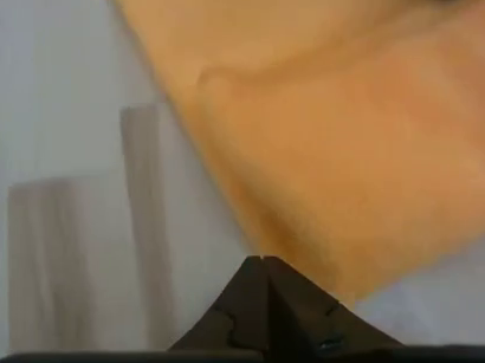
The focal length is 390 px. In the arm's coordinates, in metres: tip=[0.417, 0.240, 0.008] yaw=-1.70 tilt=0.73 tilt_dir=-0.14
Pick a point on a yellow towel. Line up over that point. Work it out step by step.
Yellow towel: pixel (389, 108)
Going straight down, the gripper lands at: (253, 282)
Offset right in the picture ≈ 0.052 m
Offset up in the picture ≈ 0.061 m
Picture right, in the arm's axes = (cos(yaw), sin(yaw)) = (cos(-1.70), sin(-1.70)) = (-0.129, -0.992)
Picture up, in the arm's axes = (-sin(yaw), cos(yaw)) = (0.992, -0.129)
Move = offset right · picture right + offset up · picture up = 0.052 · (-0.129, -0.992) + 0.061 · (0.992, -0.129) = (0.054, -0.059) m
New position = tip + move = (0.417, 0.240) + (0.054, -0.059) = (0.471, 0.181) m
Distance to move = √(0.054² + (-0.059)²) = 0.080 m
Lined up before moving (within 0.02 m)? 0.080 ≥ 0.02, so no
